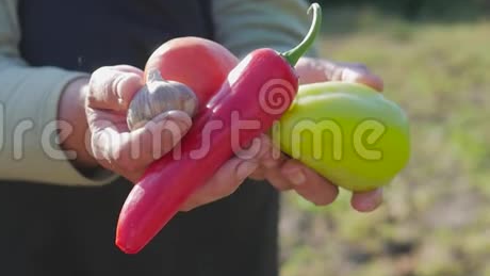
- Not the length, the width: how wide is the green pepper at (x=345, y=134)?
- 70 mm wide.
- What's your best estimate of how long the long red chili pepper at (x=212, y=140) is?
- Best guess, 202 mm.
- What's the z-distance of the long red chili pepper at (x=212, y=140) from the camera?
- It's about 931 mm away.
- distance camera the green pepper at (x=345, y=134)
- I'd say 1003 mm.
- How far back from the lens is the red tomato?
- Its depth is about 957 mm.
